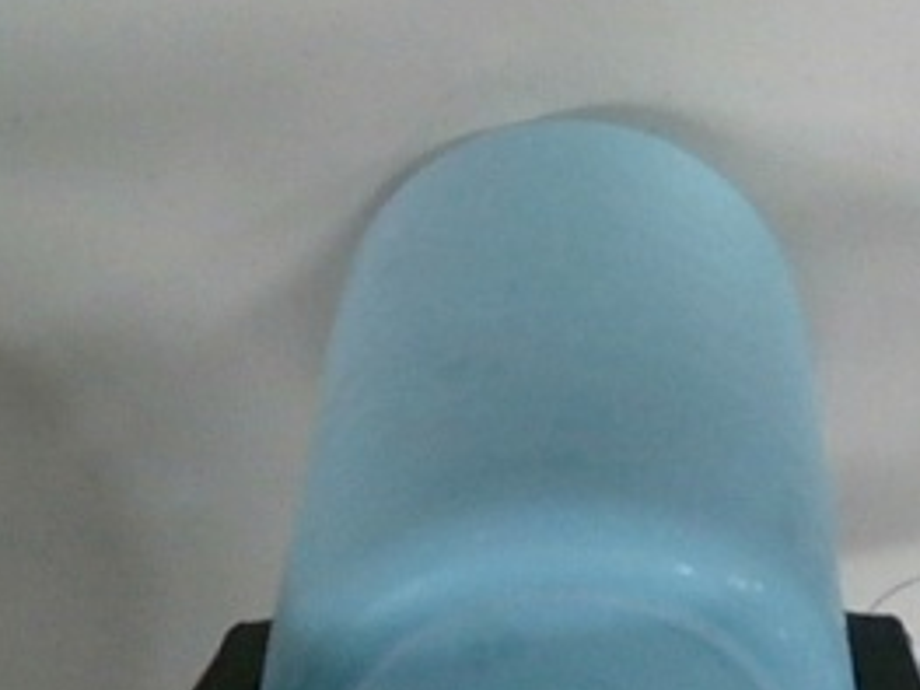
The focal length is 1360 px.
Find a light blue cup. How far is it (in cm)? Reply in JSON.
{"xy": [561, 677], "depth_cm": 12.5}
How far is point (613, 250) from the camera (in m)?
0.171
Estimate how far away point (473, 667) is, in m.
0.124
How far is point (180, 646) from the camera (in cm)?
21.7
